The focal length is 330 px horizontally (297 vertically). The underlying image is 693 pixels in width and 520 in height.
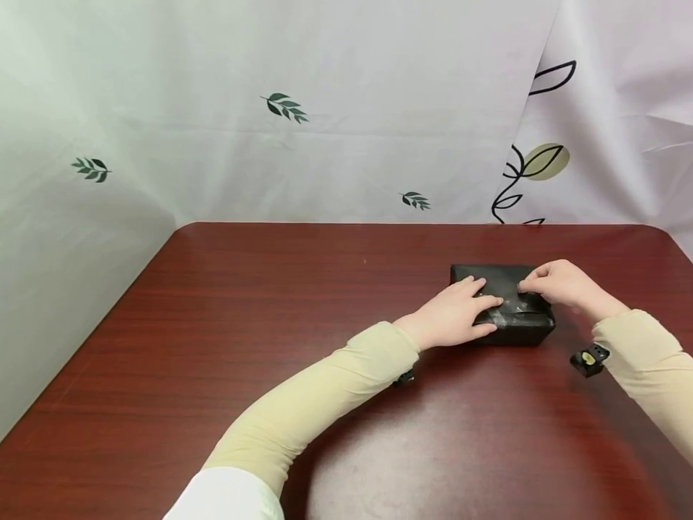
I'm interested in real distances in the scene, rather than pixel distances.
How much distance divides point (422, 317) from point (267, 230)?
45.9cm

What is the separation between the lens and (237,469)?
277 mm

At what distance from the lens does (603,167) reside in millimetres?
518

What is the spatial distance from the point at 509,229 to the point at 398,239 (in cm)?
23.5

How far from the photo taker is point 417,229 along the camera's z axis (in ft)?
2.25

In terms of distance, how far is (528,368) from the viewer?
431 mm

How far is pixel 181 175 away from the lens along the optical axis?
64.1 centimetres

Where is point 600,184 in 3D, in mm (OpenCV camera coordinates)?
(457, -151, 540)

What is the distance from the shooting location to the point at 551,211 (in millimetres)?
593

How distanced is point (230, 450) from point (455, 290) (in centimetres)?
30.4

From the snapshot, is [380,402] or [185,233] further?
[185,233]

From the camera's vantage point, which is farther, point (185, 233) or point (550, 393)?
point (185, 233)

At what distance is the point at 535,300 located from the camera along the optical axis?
1.405ft

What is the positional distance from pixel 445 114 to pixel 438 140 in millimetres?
45

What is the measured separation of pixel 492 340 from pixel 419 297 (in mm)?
141

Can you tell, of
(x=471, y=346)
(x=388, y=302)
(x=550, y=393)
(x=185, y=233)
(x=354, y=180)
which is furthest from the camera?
(x=185, y=233)

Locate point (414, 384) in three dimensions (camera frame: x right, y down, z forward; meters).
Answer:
(0.091, 0.185, 0.438)

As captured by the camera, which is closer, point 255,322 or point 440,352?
point 440,352

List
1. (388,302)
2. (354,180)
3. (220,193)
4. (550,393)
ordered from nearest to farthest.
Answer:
(550,393), (388,302), (354,180), (220,193)

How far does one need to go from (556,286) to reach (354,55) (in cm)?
42.4

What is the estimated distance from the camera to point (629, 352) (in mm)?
288

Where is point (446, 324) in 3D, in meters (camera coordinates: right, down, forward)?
(0.114, 0.082, 0.371)

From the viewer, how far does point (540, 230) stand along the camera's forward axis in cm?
63.6
